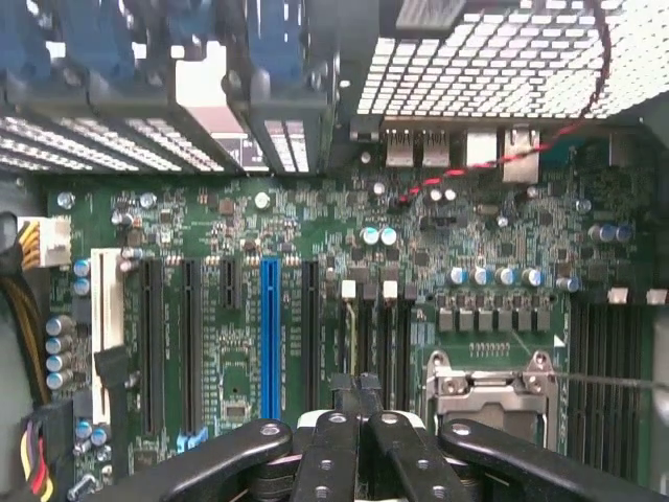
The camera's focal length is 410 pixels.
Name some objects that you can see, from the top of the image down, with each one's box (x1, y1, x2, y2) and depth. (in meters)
green computer motherboard: [48, 140, 653, 472]; 0.214 m
white power connector: [18, 216, 71, 268]; 0.195 m
white expansion slot: [90, 248, 124, 424]; 0.198 m
silver capacitor: [121, 248, 144, 259]; 0.200 m
black expansion slot: [220, 256, 241, 310]; 0.208 m
blue expansion slot: [260, 258, 281, 419]; 0.207 m
black expansion slot: [138, 258, 165, 435]; 0.207 m
black memory slot: [180, 259, 203, 434]; 0.207 m
black expansion slot: [301, 260, 321, 411]; 0.210 m
silver capacitor: [495, 267, 515, 286]; 0.211 m
silver capacitor: [522, 268, 543, 288]; 0.211 m
silver capacitor: [72, 277, 91, 296]; 0.203 m
black expansion slot: [356, 284, 374, 374]; 0.212 m
black memory slot: [395, 298, 414, 411]; 0.216 m
black memory slot: [376, 304, 394, 409]; 0.214 m
silver capacitor: [45, 315, 74, 337]; 0.205 m
silver capacitor: [45, 336, 72, 355]; 0.204 m
silver capacitor: [46, 352, 72, 372]; 0.204 m
silver capacitor: [46, 370, 73, 390]; 0.204 m

